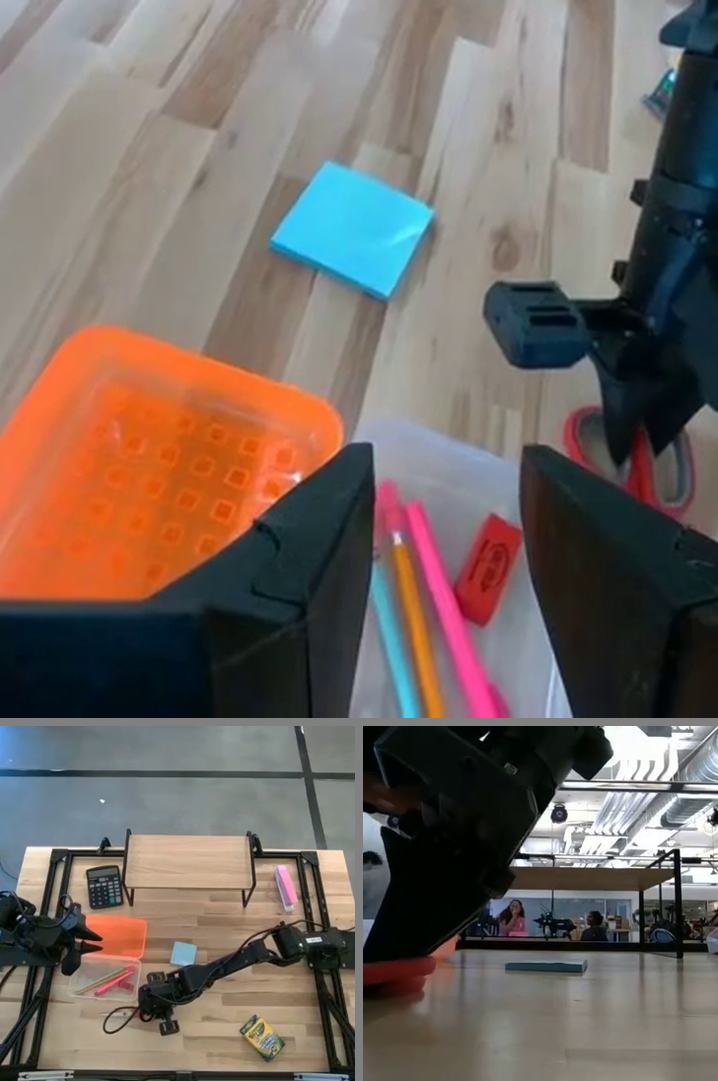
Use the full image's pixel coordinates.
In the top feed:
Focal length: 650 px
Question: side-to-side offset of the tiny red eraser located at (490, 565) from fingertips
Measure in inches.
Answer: Right by 1.3 in

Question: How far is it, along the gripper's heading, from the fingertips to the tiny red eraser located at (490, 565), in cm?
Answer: Roughly 16.1 cm

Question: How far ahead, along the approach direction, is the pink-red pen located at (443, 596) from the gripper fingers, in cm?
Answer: Roughly 14.7 cm

